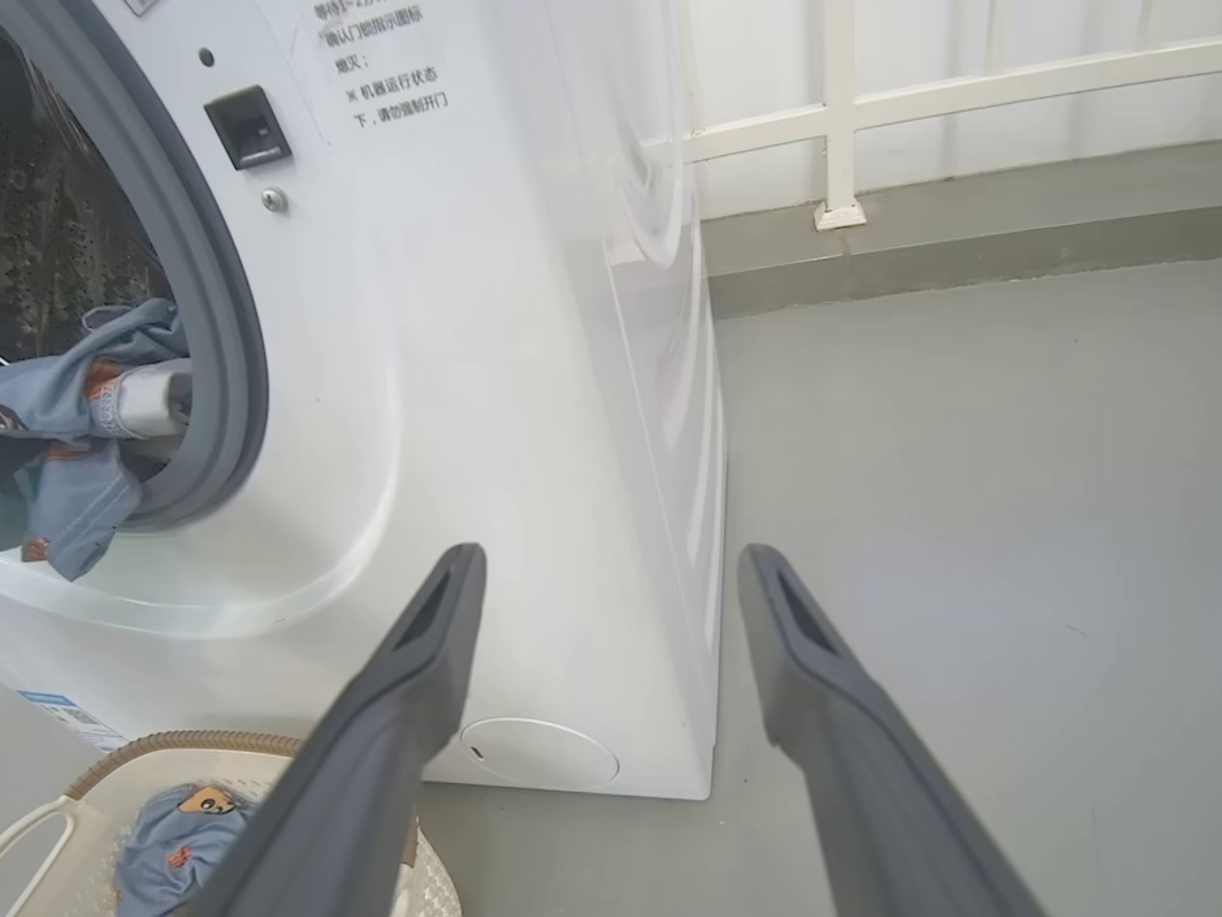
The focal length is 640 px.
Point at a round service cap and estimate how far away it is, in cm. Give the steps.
Location: (541, 755)
Edges: (470, 750), (616, 757)
Size in the image = sqrt((616 - 470)^2 + (757 - 750)^2) = 146 px
Physical size ≈ 9.7 cm
Depth = focal length * physical size / size in the image = 640 * 9.7 / 146 = 42.5 cm
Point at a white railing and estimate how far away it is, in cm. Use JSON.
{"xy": [839, 111], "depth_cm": 82.8}
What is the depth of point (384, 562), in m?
0.304
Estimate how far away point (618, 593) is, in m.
0.289
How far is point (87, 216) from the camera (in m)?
0.537
